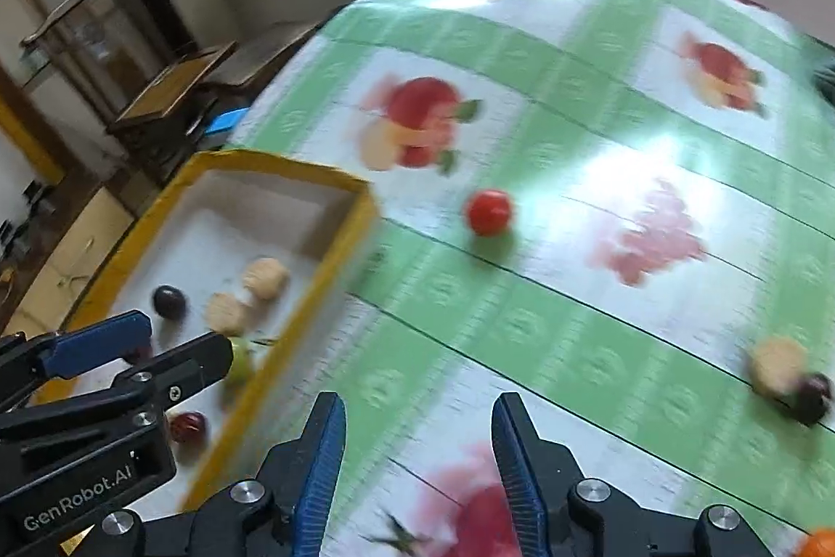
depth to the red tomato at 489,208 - 0.26 m.
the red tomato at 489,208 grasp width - 0.03 m.
